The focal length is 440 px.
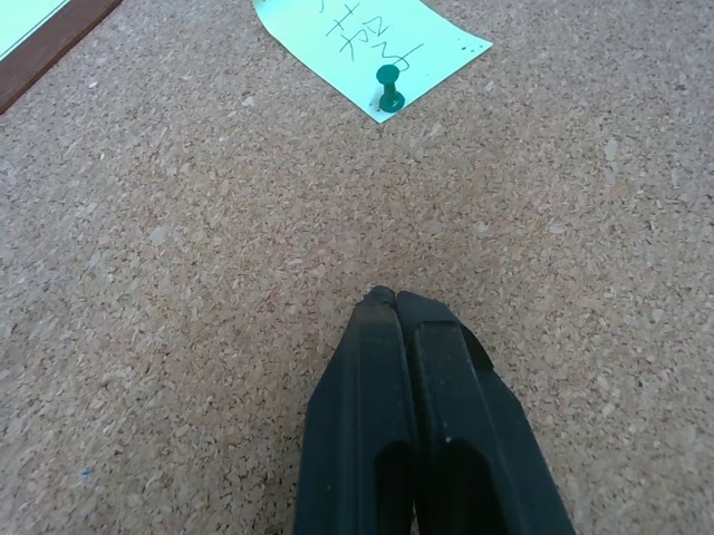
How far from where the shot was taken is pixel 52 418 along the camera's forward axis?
3.97 inches

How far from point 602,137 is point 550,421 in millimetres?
84

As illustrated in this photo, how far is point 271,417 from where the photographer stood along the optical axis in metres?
0.098

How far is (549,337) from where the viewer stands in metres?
0.102

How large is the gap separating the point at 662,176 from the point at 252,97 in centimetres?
12.5

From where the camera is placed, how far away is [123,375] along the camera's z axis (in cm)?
10.4

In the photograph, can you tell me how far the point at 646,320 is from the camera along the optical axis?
4.01 inches

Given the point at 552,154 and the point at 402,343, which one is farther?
the point at 552,154

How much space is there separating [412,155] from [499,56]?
0.170 ft

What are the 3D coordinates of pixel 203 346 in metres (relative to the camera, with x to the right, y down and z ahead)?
(-0.037, 0.018, 0.106)

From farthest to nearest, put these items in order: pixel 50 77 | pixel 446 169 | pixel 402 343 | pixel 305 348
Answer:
pixel 50 77, pixel 446 169, pixel 305 348, pixel 402 343

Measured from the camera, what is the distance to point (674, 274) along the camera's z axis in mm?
107

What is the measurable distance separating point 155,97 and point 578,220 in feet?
0.453

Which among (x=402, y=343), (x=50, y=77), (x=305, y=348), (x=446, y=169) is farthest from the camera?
(x=50, y=77)

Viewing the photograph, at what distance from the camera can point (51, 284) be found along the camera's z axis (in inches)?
4.60

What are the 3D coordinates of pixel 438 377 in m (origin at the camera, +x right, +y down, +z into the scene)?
(0.012, 0.016, 0.065)

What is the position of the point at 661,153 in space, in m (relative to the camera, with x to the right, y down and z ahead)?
(0.086, -0.033, 0.123)

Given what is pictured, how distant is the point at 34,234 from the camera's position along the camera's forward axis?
0.410 feet

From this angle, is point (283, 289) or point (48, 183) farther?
point (48, 183)

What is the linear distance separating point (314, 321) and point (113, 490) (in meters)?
0.056

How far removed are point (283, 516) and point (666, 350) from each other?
0.091 metres

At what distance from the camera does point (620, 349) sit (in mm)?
99
